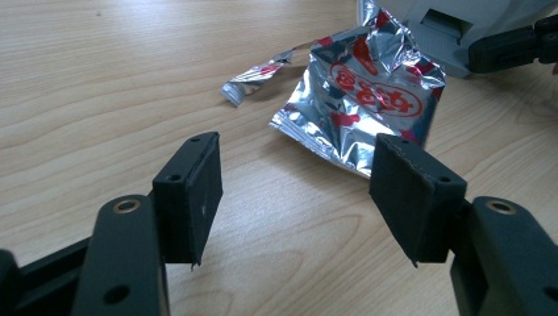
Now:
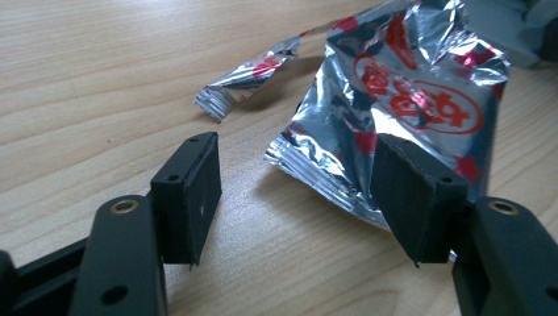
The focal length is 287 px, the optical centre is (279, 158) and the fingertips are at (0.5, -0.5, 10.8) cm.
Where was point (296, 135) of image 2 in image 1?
[290, 111]
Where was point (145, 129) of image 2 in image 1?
[185, 110]
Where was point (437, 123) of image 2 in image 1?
[390, 110]
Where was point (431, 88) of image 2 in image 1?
[387, 88]
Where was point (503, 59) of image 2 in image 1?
[440, 70]
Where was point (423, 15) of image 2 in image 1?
[381, 37]
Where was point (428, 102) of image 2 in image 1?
[384, 97]
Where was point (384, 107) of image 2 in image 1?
[352, 98]
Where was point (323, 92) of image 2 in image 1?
[308, 84]
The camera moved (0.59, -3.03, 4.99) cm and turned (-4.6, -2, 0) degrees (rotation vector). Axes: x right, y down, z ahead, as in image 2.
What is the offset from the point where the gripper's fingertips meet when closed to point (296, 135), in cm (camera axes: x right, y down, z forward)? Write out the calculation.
In image 1: (290, 111)
Lens distortion: small
Without the rotation = (290, 111) rotated by (4.6, 2, 0) degrees = (300, 87)
Disparity in y = 87 - 135 = -48 px
Pixels from centre = 87 - 158 = -71 px
Depth = (focal length × move down - pixels from centre × move ahead) / disparity = (287 × (-3.03) - (-71) × 4.99) / (-48) = (-869.61 - (-354.29)) / (-48) = -515.32 / (-48) = 10.7 cm
Right of the camera = (x - centre x) × depth / focal length = (296 - 279) × 10.7 / 287 = 0.6 cm
Down from the camera = (y - centre y) × depth / focal length = (135 - 158) × 10.7 / 287 = -0.9 cm
From the fingertips = (right, down, depth) - fingertips = (0.6, -0.9, 10.7) - (0.5, -0.5, 10.8) = (0.1, -0.4, -0.1) cm
Between the fingers? yes
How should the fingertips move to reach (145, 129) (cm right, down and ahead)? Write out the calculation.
In image 1: (185, 110)
Lens distortion: small
Without the rotation = (185, 110) rotated by (4.6, 2, 0) degrees = (195, 87)
Disparity in x = 195 - 145 = 50 px
Pixels from centre = 195 - 279 = -84 px
Depth = (focal length × move right - pixels from centre × move ahead) / disparity = (287 × 0.59 - (-84) × 4.99) / 50 = (169.33 - (-419.16)) / 50 = 588.49 / 50 = 11.8 cm
Right of the camera = (x - centre x) × depth / focal length = (145 - 279) × 11.8 / 287 = -5.5 cm
Down from the camera = (y - centre y) × depth / focal length = (129 - 158) × 11.8 / 287 = -1.2 cm
From the fingertips = (right, down, depth) - fingertips = (-5.5, -1.2, 11.8) - (0.5, -0.5, 10.8) = (-6.0, -0.7, 1.0) cm
Between the fingers? no
